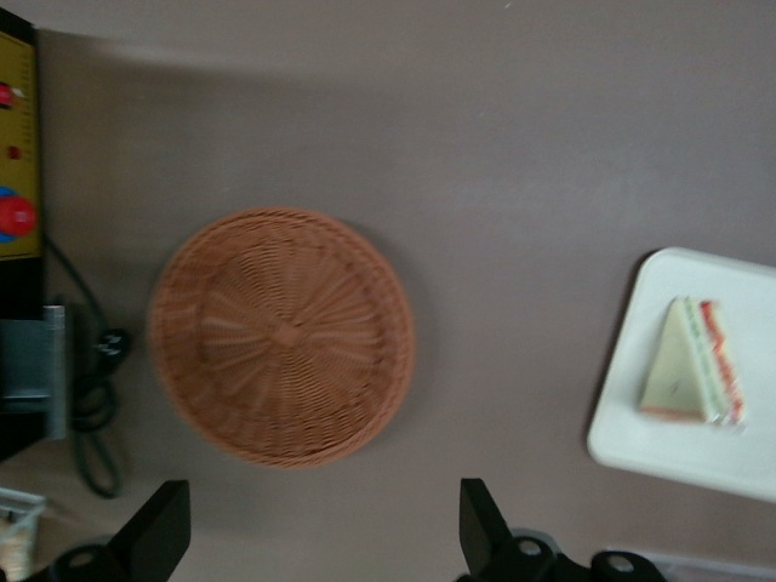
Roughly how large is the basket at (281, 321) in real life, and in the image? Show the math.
Physical size ≈ 28.9 cm
Opposite edges: (188, 242), (377, 431)
Size in pixels = √((377 - 188)² + (431 - 242)²) = 267 px
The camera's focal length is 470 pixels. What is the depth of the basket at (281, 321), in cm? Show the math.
Distance from the camera = focal length × physical size / size in pixels = 470 × 28.9 / 267 = 50.9 cm
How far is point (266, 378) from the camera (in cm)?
55.3
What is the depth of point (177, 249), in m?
0.55
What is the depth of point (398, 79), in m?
0.51
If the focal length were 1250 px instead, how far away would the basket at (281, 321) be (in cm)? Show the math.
Distance from the camera = focal length × physical size / size in pixels = 1250 × 28.9 / 267 = 135.3 cm
